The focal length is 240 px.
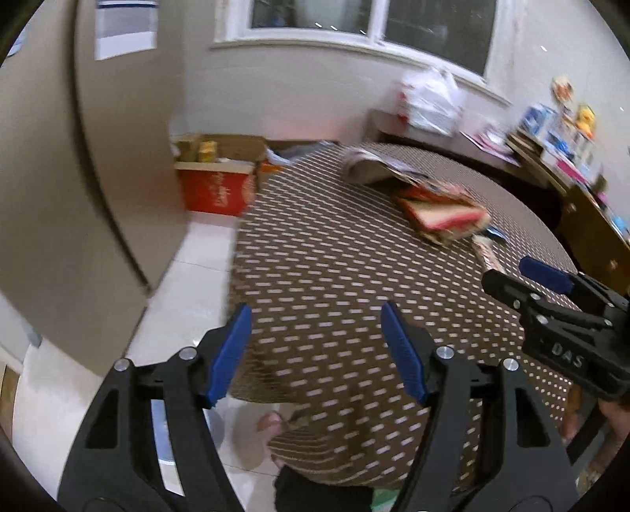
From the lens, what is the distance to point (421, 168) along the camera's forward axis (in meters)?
0.392

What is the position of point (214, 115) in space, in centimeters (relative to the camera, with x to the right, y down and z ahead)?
(-56.9, -71.1, 112.9)

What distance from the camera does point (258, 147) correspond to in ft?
4.028

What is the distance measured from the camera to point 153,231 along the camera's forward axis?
2.804ft

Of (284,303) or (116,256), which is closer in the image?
(284,303)

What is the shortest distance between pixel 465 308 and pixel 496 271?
7.7 cm

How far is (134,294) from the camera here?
74.6cm

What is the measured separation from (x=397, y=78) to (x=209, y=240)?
1.242 meters

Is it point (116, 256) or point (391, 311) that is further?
point (116, 256)

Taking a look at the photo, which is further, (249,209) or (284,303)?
(249,209)

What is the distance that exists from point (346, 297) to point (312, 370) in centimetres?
6.5

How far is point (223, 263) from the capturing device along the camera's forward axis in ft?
3.524

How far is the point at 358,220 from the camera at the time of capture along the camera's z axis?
0.855 feet

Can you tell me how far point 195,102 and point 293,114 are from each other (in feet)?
1.882

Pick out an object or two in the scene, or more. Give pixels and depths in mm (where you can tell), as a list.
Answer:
- white plastic bag (429, 99): 796 mm
- beige fridge (79, 196)
- dark sideboard (531, 165)
- red cardboard box (216, 188): 1189 mm
- brown white-dashed cloth (334, 267): 208 mm
- red-striped white packet (488, 251): 233 mm

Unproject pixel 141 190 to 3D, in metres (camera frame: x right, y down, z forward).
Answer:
(-0.662, -0.202, 0.728)

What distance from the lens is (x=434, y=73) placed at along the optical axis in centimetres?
76.1

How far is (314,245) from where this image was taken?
8.83 inches
